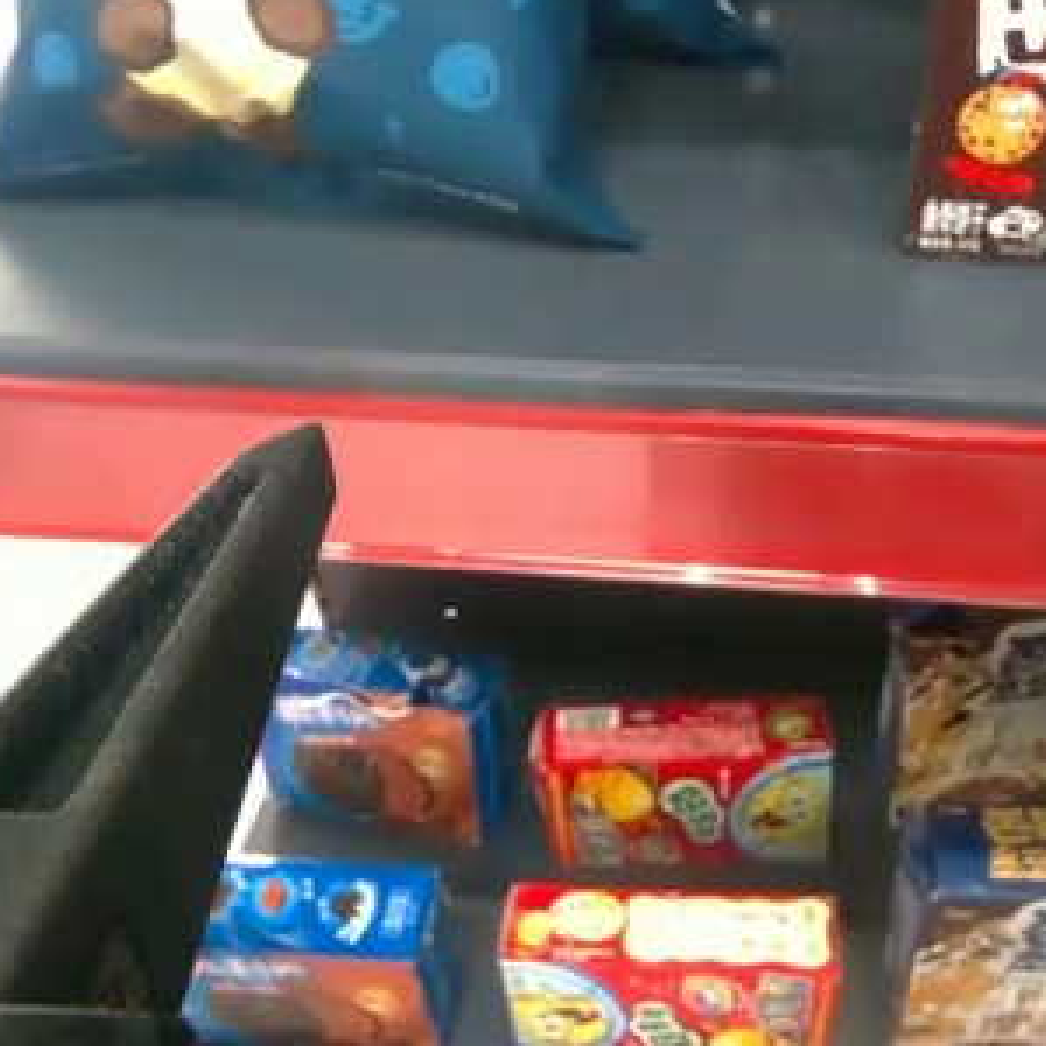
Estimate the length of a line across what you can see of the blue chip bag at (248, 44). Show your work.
Physical size ≈ 14.2 cm
Edges: (17, 26), (582, 71)
Size in pixels = √((582 − 17)² + (71 − 26)²) = 567 px
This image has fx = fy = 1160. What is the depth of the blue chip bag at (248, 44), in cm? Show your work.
Distance from the camera = focal length × physical size ÷ size in pixels = 1160 × 14.2 ÷ 567 = 29.1 cm
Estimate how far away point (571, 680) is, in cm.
62.6
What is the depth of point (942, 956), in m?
0.466
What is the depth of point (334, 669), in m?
0.586
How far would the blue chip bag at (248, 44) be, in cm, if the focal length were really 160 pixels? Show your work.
Distance from the camera = focal length × physical size ÷ size in pixels = 160 × 14.2 ÷ 567 = 4.0 cm
